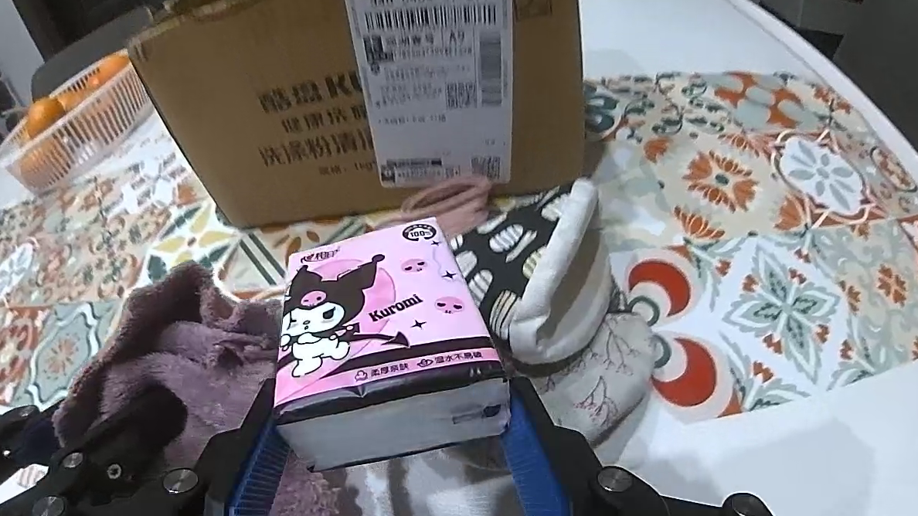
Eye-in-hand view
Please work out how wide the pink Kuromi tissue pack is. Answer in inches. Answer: 1.9 inches.
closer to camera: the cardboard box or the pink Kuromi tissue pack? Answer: The pink Kuromi tissue pack.
